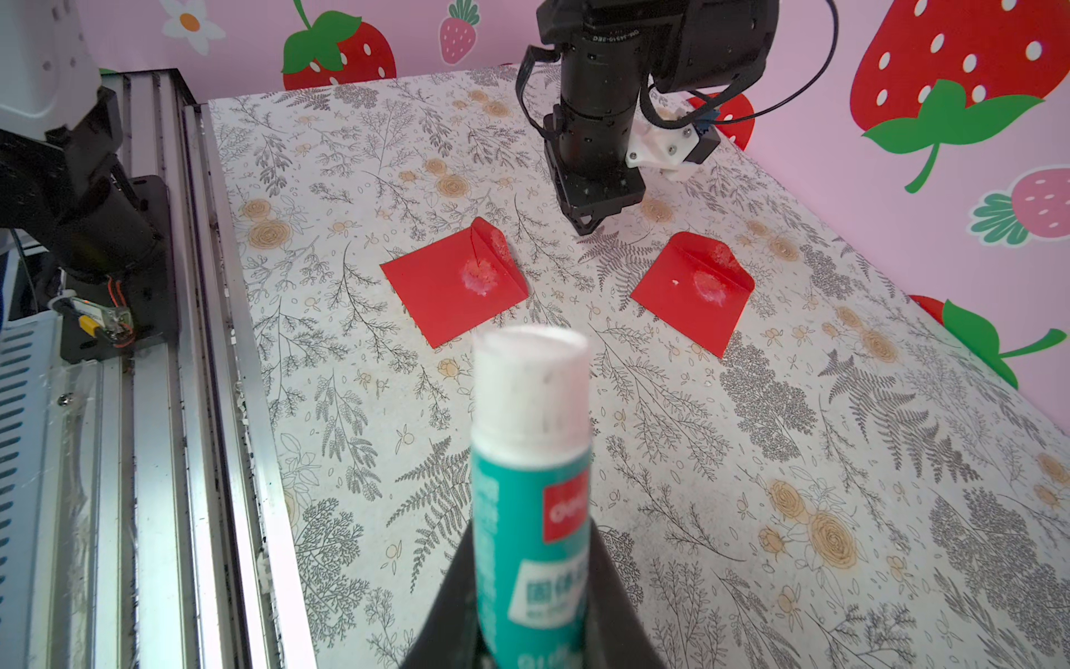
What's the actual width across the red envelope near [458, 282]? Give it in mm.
The red envelope near [458, 282] is approximately 112mm in width.
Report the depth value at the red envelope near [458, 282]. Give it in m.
In this image, the depth of the red envelope near [458, 282] is roughly 0.372m.
